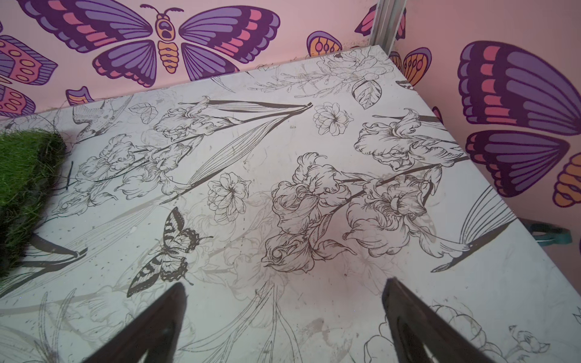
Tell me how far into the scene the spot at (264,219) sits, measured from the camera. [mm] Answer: 229 millimetres
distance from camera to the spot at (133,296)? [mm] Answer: 201 millimetres
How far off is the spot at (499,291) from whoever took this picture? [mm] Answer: 176 millimetres
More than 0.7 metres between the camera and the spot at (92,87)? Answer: no
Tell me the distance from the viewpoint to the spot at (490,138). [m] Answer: 0.252 metres
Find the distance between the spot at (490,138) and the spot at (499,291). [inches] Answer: 6.7 inches
